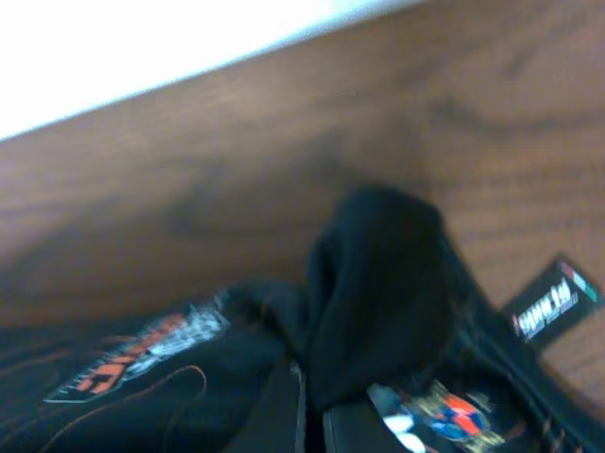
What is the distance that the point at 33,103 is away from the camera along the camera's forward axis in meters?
0.271

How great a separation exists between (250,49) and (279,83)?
0.028 m

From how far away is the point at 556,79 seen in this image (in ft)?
0.717

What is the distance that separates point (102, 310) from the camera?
0.260 m

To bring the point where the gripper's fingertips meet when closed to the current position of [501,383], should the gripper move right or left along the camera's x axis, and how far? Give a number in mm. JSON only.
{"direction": "right", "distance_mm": 97}

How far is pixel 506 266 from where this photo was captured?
8.51 inches

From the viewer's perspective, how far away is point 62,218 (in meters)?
0.272

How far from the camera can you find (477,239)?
22.0 centimetres

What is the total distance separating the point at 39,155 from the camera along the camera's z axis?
0.279 metres

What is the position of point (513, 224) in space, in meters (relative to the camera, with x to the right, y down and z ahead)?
(0.114, -0.001, 0.217)

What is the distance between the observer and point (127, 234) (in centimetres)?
26.1

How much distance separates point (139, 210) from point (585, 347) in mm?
265

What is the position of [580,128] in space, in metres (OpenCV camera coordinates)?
(0.149, -0.052, 0.214)

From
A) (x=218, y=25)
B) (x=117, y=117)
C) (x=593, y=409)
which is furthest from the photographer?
(x=117, y=117)

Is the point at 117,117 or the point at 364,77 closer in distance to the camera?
the point at 364,77

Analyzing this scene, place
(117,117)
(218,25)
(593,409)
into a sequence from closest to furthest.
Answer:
1. (593,409)
2. (218,25)
3. (117,117)

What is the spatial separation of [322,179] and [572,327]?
155 mm

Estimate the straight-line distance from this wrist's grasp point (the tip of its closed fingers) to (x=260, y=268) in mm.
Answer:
150

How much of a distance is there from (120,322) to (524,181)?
0.250 meters

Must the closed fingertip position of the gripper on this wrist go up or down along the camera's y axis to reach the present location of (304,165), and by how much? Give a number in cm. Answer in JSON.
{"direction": "up", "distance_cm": 7.1}

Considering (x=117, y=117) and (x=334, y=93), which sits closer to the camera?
(x=334, y=93)

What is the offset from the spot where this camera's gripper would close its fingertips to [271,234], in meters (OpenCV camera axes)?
(-0.020, -0.030, 0.148)

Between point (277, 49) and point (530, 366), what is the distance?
0.229 m

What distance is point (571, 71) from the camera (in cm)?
21.7

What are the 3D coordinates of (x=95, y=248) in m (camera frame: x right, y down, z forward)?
(-0.133, 0.014, 0.265)

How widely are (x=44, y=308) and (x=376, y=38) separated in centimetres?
27.0

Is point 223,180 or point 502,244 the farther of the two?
point 223,180
